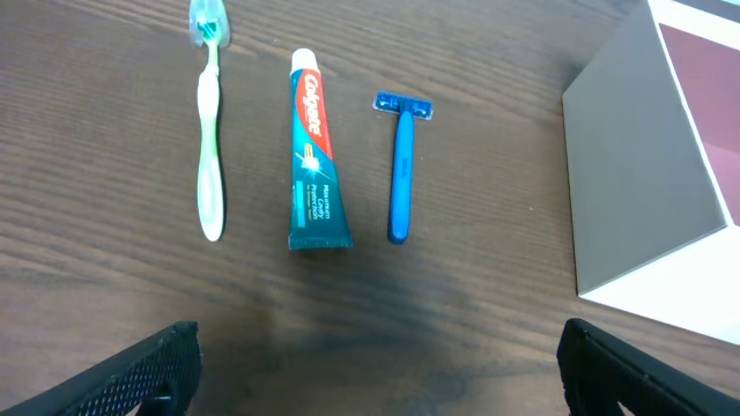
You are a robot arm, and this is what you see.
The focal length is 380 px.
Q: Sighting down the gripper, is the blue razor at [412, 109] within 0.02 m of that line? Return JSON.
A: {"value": false}
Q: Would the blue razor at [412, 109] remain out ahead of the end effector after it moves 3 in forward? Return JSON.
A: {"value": true}
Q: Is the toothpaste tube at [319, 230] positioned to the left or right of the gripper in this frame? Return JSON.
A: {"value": "left"}
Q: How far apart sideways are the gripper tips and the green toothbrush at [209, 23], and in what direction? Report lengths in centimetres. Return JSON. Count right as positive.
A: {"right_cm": -11.3}
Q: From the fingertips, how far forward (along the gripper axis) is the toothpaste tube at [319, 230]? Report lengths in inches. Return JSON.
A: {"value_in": 4.2}
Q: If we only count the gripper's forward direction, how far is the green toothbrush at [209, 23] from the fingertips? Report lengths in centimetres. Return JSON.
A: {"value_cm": 21.7}
